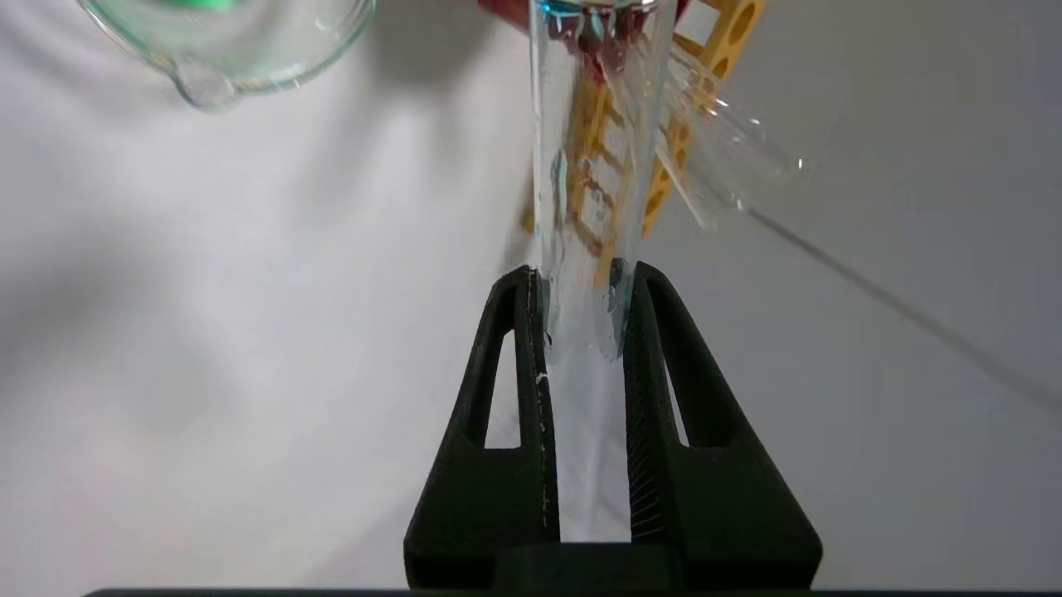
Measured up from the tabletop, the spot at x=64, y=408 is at 0.000 m.
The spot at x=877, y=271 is 0.242 m above the tabletop.
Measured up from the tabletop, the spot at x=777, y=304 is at 0.194 m.
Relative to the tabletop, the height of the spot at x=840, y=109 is 0.135 m.
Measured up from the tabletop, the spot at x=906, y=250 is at 0.248 m.
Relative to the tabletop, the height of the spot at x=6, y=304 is 0.000 m.
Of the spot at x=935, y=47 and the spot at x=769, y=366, the spot at x=769, y=366 is higher.
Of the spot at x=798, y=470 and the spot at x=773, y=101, the spot at x=798, y=470 is higher.
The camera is 0.192 m above the tabletop.
